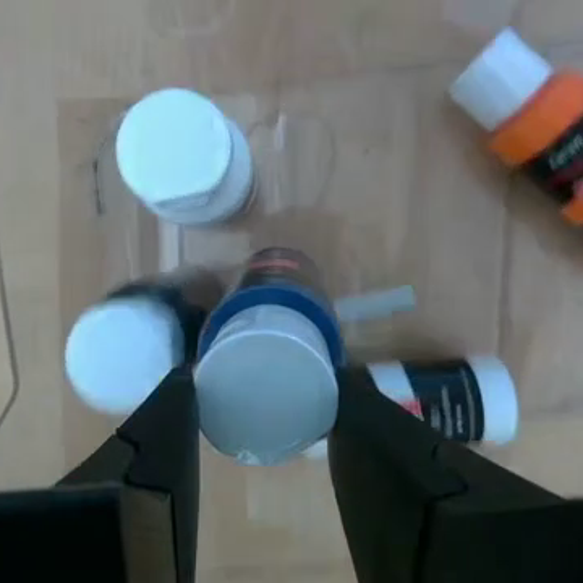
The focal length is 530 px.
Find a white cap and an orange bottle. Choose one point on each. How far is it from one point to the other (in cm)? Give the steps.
White cap: pixel (507, 73), depth ~ 17.5 cm
Orange bottle: pixel (564, 136), depth ~ 17.1 cm
Gap in the image plane ~ 2.8 cm
Depth gap = 17.5 - 17.1 = 0.4 cm
Total distance = sqrt(gap in the image plane**2 + depth gap**2) = sqrt(2.8**2 + 0.4**2) = 2.8 cm
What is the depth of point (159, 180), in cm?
12.9
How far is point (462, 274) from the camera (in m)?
0.210
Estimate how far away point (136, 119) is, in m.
0.129
